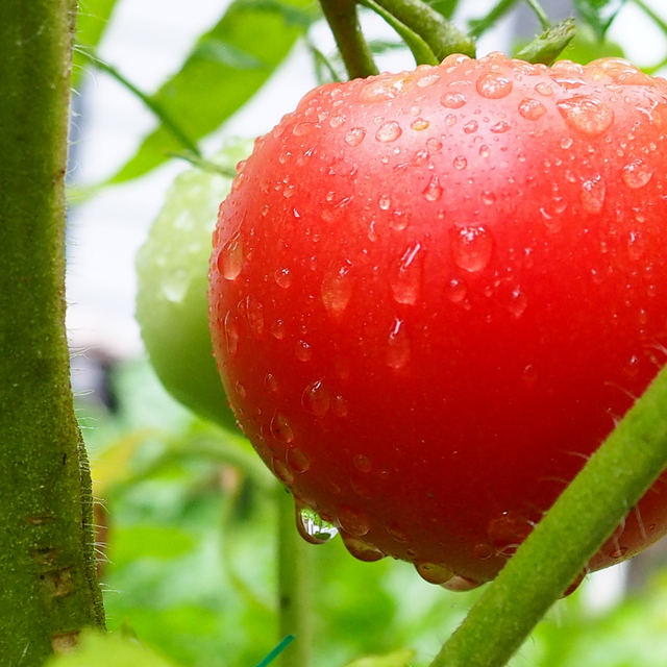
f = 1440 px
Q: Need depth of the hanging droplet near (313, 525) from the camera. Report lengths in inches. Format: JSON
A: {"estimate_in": 8.4}
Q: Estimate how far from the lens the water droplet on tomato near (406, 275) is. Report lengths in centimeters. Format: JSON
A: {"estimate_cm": 17.2}
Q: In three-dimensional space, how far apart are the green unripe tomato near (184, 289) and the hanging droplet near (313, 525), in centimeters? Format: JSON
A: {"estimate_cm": 6.0}
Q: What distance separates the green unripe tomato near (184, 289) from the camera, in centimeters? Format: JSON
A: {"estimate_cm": 25.4}
